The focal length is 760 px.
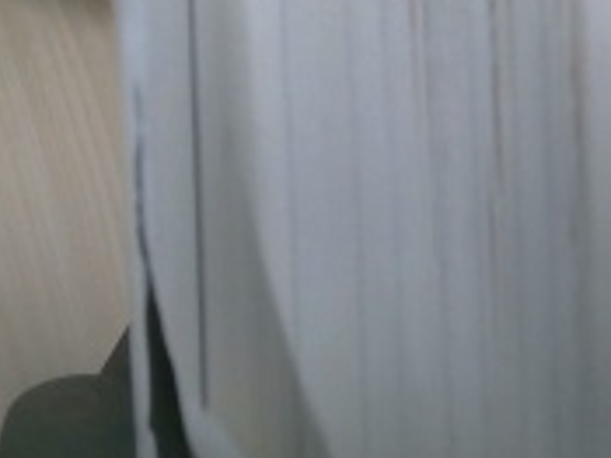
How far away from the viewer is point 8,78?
25.7 cm

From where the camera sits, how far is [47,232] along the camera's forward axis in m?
0.254

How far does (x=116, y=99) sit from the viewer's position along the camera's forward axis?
0.834 feet

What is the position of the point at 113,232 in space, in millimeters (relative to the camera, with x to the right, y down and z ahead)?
(-62, 1, 252)

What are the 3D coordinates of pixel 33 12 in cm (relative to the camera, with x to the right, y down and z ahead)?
(-9.0, -7.2, 25.7)

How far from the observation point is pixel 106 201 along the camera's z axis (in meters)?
0.253

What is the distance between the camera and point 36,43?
0.256 m

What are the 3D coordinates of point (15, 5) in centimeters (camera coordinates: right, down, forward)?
(-9.6, -7.4, 25.7)

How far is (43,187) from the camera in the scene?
25.5 centimetres

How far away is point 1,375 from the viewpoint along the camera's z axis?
253 millimetres

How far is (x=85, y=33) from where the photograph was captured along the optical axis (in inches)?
10.05

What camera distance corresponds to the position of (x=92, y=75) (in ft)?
0.836

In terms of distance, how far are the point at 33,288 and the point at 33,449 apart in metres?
0.192
